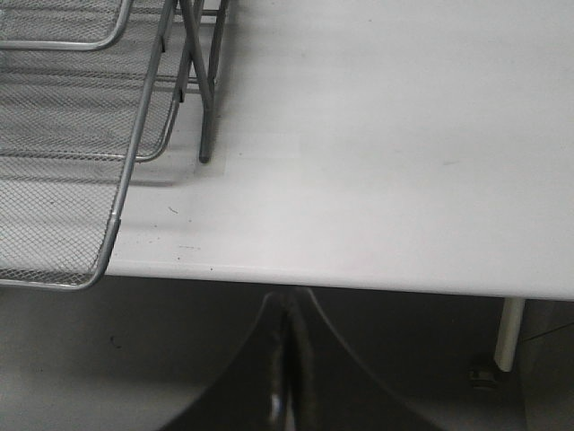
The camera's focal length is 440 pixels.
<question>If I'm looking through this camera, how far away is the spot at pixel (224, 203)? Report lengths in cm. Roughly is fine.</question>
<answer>Approximately 42 cm.</answer>
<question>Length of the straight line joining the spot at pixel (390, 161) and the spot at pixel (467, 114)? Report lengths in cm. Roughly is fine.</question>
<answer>10 cm or so.</answer>
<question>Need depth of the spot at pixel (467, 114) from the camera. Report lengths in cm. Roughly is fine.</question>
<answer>Estimated at 46 cm.</answer>
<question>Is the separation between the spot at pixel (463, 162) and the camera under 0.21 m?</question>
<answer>no</answer>
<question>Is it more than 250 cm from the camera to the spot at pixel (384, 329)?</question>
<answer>no</answer>
